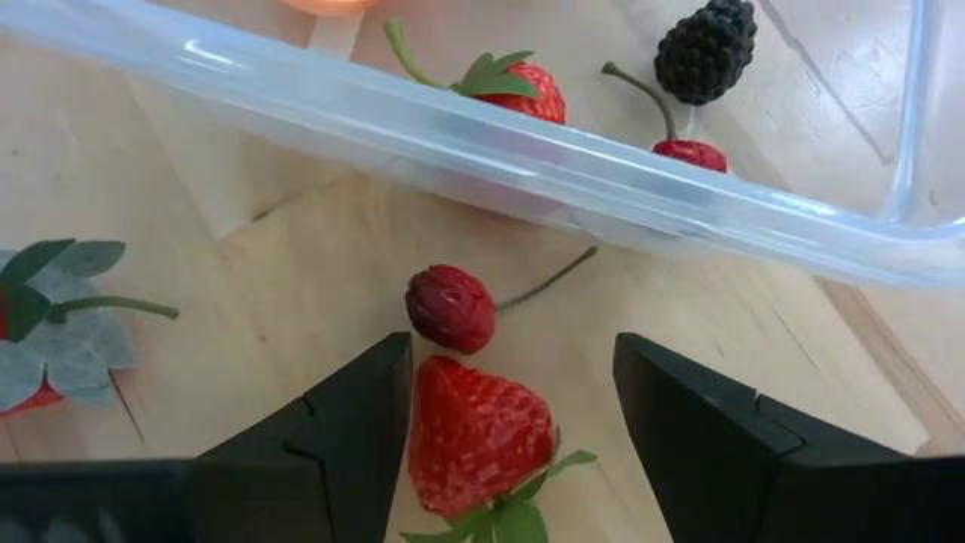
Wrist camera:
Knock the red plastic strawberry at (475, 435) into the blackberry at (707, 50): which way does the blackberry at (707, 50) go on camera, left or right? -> right
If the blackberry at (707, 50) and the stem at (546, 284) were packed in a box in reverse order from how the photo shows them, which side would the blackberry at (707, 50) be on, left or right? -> left
